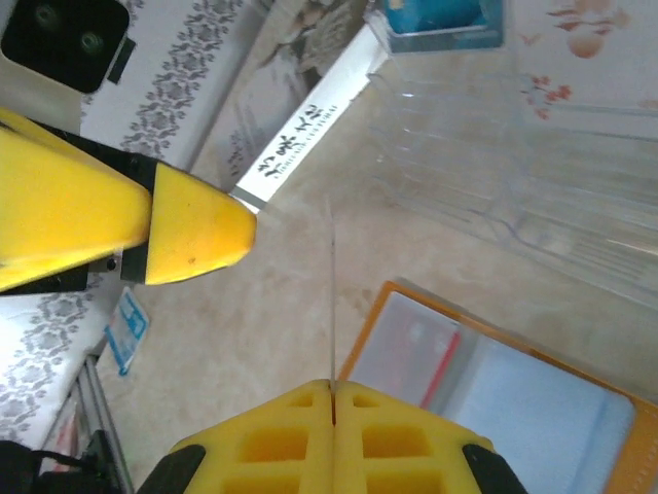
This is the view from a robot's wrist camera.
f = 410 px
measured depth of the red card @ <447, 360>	8 in.
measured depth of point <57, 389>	27 in.
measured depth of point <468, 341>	8 in.
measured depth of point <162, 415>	17 in.
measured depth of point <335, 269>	13 in.
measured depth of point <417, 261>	10 in.
